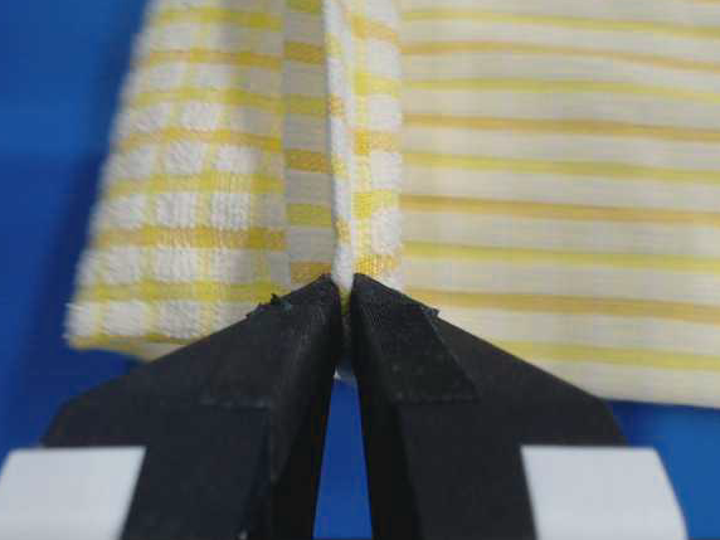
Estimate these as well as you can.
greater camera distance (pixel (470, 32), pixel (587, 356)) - Pixel (470, 32)
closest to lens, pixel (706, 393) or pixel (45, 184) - Pixel (706, 393)
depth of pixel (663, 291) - 20.1 centimeters
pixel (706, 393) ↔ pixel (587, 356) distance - 3.0 centimeters
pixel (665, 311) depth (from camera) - 20.0 centimeters
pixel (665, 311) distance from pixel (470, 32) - 9.3 centimeters
